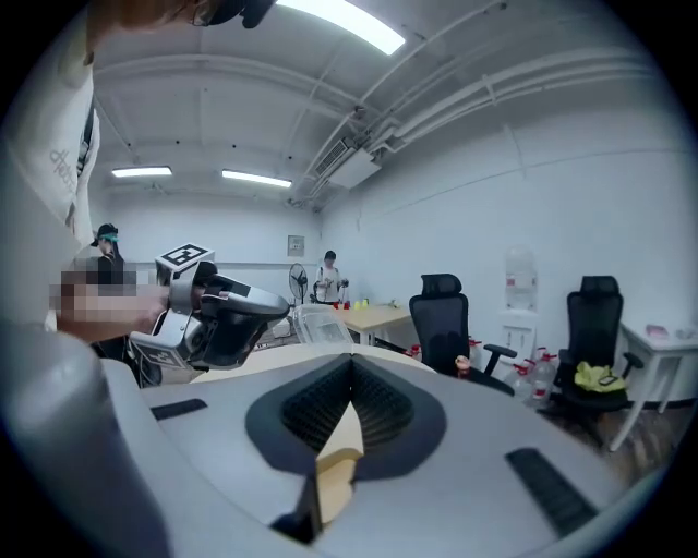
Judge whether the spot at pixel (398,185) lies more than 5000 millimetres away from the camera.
No
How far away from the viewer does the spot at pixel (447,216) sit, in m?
1.609 metres
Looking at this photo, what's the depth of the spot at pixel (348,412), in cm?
39.5 centimetres
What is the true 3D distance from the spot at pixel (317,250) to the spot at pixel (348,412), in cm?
430.9 centimetres
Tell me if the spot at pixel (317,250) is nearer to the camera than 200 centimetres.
No
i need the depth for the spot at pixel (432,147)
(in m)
1.684 metres
